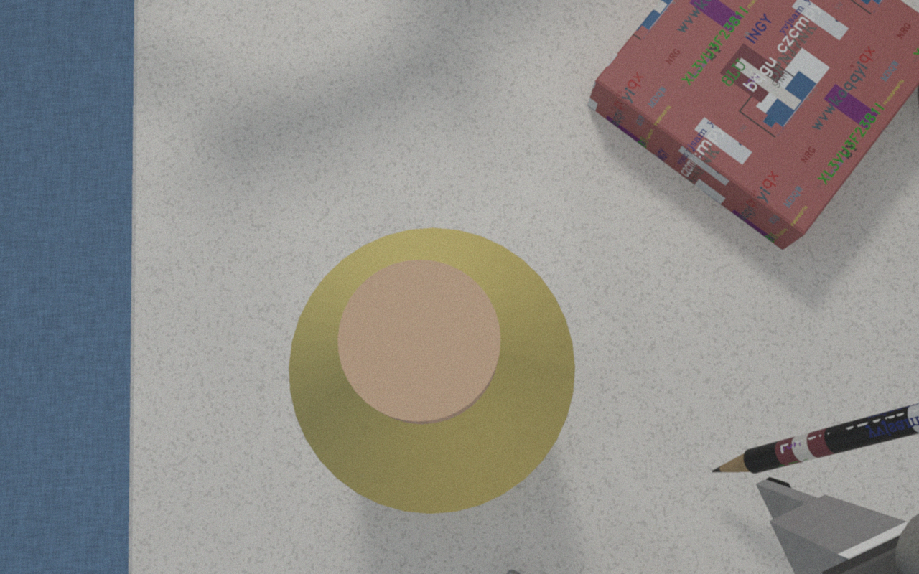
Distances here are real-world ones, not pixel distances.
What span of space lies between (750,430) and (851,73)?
0.129 metres

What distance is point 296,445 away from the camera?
359 mm

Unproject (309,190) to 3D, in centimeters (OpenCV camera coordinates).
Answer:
(-5.5, -3.6, 37.5)

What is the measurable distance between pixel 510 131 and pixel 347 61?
0.067m

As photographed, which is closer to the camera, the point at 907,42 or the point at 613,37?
the point at 907,42

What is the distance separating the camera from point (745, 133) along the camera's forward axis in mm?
349

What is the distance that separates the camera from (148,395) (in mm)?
363

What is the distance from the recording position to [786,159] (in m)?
0.347

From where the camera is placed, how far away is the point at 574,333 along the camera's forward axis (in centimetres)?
36.4

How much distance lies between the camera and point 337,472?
0.234 meters

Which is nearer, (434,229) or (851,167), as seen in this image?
(434,229)

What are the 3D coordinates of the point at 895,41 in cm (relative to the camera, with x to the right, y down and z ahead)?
(15.2, -8.5, 35.4)

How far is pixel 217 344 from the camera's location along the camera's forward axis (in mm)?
366

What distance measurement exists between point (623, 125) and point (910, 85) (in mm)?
99

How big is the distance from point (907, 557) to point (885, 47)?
0.807 ft

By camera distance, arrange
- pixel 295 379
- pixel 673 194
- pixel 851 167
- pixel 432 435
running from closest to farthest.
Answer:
pixel 432 435
pixel 295 379
pixel 851 167
pixel 673 194

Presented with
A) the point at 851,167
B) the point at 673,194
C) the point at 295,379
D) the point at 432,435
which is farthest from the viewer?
the point at 673,194

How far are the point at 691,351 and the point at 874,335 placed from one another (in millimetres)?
66

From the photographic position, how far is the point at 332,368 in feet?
0.714

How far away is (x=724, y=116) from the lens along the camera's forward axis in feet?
1.148

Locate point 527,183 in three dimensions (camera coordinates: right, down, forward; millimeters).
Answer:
(25, -38, 374)

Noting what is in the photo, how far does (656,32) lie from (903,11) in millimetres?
87

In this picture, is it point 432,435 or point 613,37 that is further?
point 613,37
